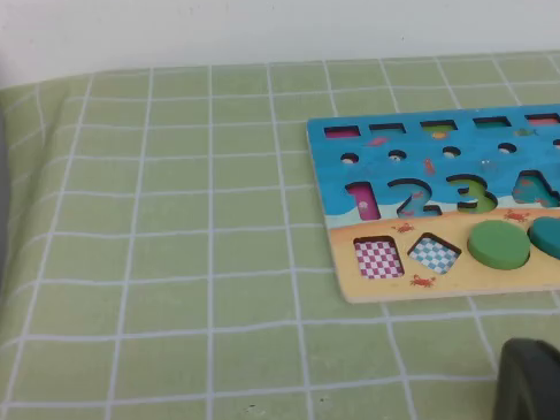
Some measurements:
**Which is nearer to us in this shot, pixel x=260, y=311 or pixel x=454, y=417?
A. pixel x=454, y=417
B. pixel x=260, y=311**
A. pixel x=454, y=417

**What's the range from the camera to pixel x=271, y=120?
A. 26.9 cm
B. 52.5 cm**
B. 52.5 cm

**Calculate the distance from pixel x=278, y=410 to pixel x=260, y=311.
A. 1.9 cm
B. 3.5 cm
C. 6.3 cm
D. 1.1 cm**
C. 6.3 cm

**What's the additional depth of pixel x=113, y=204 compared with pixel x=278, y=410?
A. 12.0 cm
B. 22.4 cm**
A. 12.0 cm

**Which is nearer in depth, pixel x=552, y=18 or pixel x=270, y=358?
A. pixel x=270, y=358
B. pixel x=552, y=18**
A. pixel x=270, y=358

